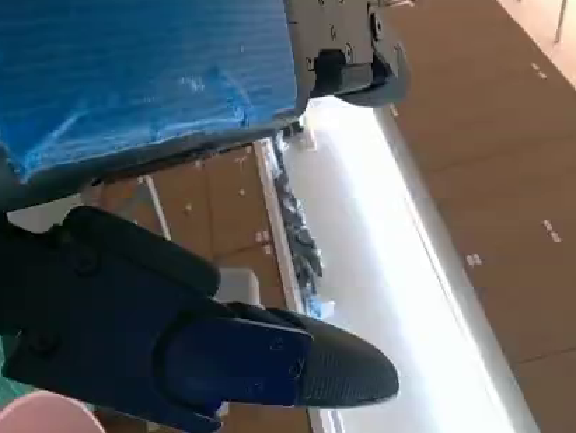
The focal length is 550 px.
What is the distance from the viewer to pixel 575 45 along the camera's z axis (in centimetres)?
347.7

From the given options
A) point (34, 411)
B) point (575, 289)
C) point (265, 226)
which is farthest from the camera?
point (265, 226)

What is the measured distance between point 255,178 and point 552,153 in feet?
4.488

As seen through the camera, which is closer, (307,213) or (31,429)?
(31,429)

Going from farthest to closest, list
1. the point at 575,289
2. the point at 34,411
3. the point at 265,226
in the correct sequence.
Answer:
the point at 265,226, the point at 575,289, the point at 34,411

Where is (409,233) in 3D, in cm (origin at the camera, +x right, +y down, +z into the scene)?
(60.1, 8.4, 267.9)

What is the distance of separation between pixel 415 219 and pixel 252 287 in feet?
4.348

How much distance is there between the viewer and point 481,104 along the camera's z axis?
2656mm

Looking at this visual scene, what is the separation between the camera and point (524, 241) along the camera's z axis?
210.8cm

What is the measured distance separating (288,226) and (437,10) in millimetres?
1573

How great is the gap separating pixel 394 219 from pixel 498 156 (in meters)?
0.603

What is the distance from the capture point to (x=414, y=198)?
8.251 feet

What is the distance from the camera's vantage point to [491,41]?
2925 millimetres

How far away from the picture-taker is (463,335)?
202.6 cm

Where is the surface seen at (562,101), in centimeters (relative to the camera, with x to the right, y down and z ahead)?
(127.5, -53.3, 250.8)

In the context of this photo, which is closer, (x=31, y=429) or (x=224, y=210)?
(x=31, y=429)

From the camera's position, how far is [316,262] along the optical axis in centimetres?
269.2

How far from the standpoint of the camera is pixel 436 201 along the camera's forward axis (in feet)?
7.774

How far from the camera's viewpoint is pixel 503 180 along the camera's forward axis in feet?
7.639

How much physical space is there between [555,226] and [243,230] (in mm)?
1315

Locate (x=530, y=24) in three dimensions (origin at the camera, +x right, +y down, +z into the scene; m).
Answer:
(1.661, -1.313, 3.736)

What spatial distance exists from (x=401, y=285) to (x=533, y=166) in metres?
0.774
